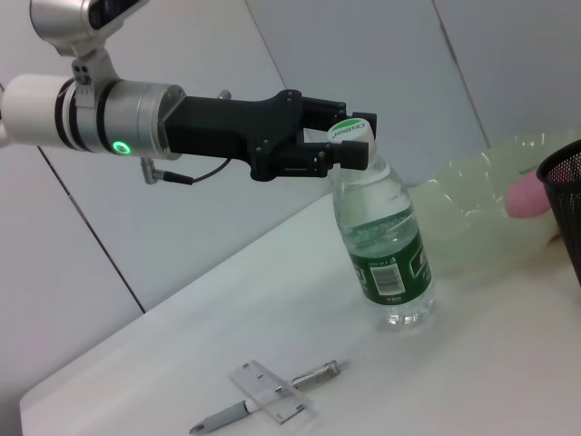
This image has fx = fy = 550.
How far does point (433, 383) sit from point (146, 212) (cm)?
around 59.0 cm

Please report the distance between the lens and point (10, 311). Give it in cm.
around 77.9 cm

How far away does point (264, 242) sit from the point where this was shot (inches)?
around 36.1 in

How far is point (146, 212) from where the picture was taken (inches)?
around 34.0 in

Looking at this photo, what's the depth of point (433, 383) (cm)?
around 39.4 cm

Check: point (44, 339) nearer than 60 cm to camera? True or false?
false

